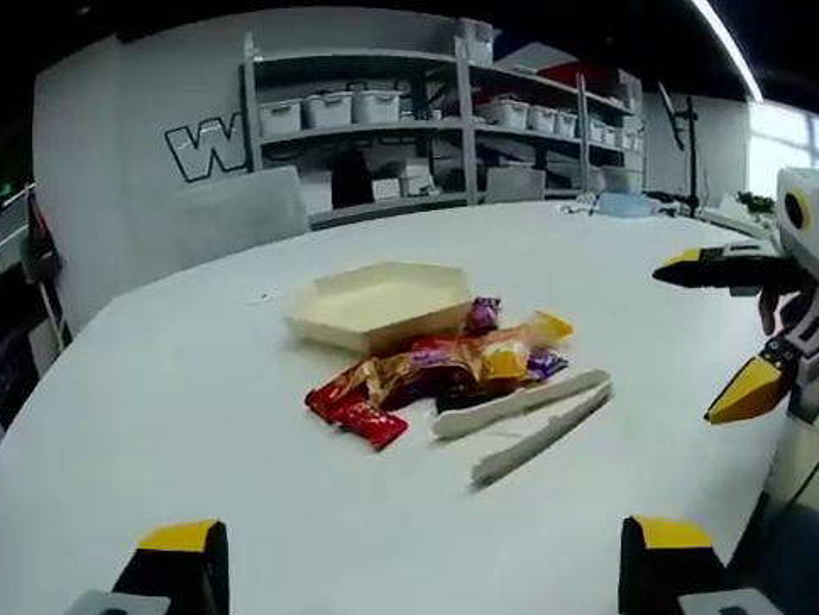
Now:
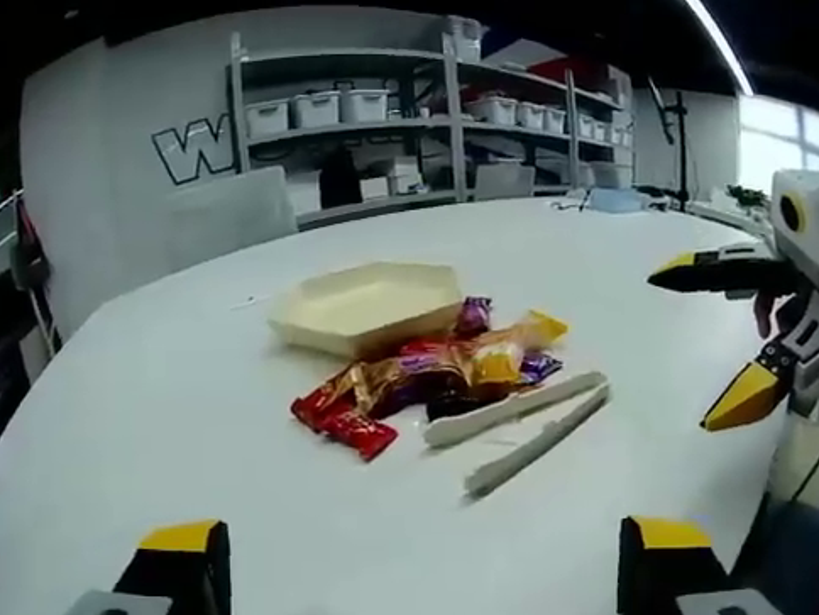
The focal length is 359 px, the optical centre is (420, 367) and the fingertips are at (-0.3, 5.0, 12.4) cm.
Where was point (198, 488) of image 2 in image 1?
[207, 482]
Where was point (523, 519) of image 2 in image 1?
[527, 508]
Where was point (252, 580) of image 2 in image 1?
[255, 576]
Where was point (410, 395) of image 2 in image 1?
[420, 389]
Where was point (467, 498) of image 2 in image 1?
[472, 487]
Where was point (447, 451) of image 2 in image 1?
[455, 442]
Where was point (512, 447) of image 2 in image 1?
[518, 438]
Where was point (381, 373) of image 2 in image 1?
[392, 367]
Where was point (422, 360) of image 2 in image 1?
[432, 355]
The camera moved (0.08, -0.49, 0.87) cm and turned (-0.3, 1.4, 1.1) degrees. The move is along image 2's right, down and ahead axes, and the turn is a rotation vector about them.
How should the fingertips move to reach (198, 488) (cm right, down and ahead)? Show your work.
Same point in image 1: (207, 482)
Lens distortion: too large to triangulate
Depth ≈ 19.3 cm
Right of the camera ≈ -14.6 cm
Down from the camera ≈ 8.0 cm
From the fingertips = (right, down, depth) - fingertips = (-14.6, 8.0, 19.3) - (-0.3, 5.0, 12.4) = (-14.3, 3.0, 6.9) cm
Between the fingers? no
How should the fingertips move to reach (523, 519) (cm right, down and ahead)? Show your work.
Same point in image 1: (527, 508)
Lens distortion: too large to triangulate
Depth ≈ 16.5 cm
Right of the camera ≈ 5.2 cm
Down from the camera ≈ 7.7 cm
From the fingertips = (right, down, depth) - fingertips = (5.2, 7.7, 16.5) - (-0.3, 5.0, 12.4) = (5.5, 2.7, 4.1) cm
Between the fingers? no
